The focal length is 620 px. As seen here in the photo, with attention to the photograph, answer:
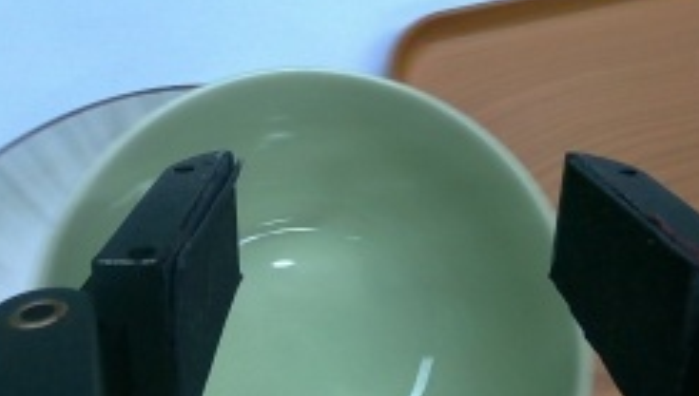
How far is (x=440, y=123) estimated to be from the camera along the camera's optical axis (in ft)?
0.532

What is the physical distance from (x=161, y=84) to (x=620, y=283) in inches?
7.44

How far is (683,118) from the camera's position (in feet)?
0.842

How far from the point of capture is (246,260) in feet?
0.663

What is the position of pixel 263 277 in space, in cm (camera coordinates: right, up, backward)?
(-2.8, -2.6, -20.1)

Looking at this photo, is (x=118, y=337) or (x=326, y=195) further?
(x=326, y=195)

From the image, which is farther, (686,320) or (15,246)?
(15,246)

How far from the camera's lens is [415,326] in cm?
19.4

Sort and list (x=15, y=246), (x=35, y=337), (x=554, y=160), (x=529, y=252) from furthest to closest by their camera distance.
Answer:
1. (x=554, y=160)
2. (x=15, y=246)
3. (x=529, y=252)
4. (x=35, y=337)

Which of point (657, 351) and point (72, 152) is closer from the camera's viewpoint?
point (657, 351)

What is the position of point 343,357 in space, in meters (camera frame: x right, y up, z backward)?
(-0.002, -0.049, -0.193)

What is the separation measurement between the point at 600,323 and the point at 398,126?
0.292 feet

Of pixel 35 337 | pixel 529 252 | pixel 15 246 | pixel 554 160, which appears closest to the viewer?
pixel 35 337

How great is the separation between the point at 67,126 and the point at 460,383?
0.464ft

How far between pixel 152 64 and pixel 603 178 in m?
0.188

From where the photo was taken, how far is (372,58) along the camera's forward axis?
247 millimetres

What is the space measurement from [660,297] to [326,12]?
20.3cm

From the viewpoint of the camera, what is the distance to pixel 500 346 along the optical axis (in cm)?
16.8

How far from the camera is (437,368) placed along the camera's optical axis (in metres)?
0.186

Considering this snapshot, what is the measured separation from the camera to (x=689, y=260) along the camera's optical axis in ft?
0.237

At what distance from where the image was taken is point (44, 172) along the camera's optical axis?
19.2 centimetres

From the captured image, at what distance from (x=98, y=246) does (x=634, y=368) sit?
114 mm

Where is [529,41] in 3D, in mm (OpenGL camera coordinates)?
(76, 67, -261)
